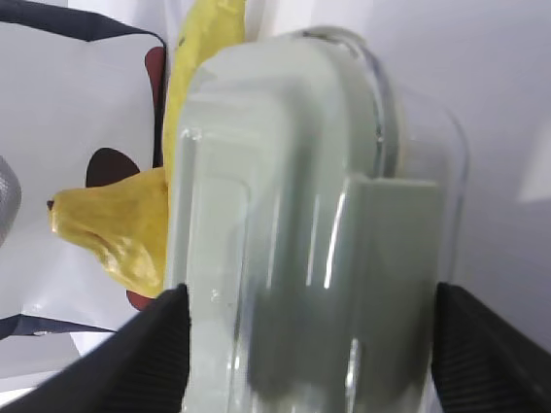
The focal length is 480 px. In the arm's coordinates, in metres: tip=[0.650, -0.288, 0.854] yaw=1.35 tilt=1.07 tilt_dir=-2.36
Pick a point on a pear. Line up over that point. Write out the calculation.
Pear: at (118, 221)
Where the gripper would land: (308, 315)
Offset right in the image ≈ -0.160 m
Offset up in the image ≈ 0.032 m
Image right, in the arm's axes = (cos(yaw), sin(yaw)) = (cos(1.35), sin(1.35)) = (0.219, 0.976)
Image up, in the arm's axes = (-sin(yaw), cos(yaw)) = (-0.976, 0.219)
Move = offset right * image right + offset up * image up = -0.160 * (0.219, 0.976) + 0.032 * (-0.976, 0.219) = (-0.066, -0.149) m
Goal = tip + move = (0.650, -0.288) + (-0.066, -0.149) = (0.584, -0.437) m
Length of the move = sqrt((-0.066)^2 + (-0.149)^2) = 0.163 m
Lined up before the move (within 0.02 m)? 0.163 >= 0.02, so no
